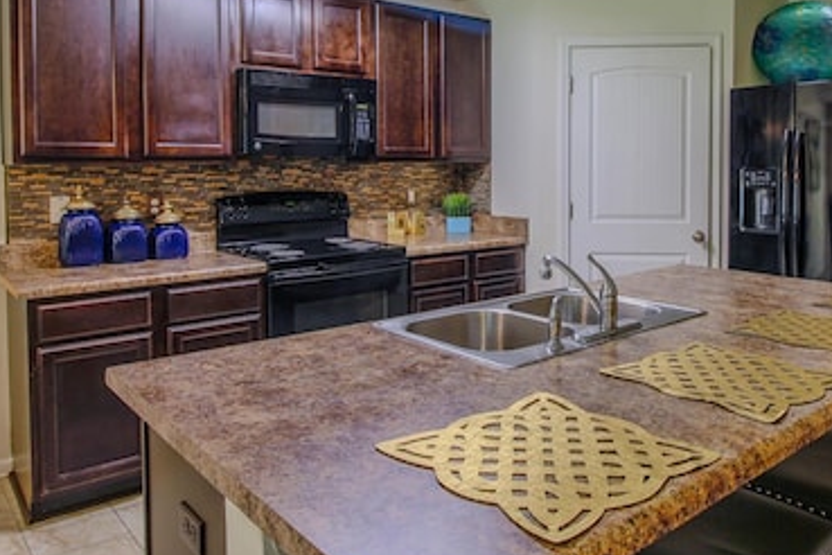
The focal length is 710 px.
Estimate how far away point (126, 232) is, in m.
3.025
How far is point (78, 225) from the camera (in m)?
2.916
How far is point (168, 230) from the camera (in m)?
3.146
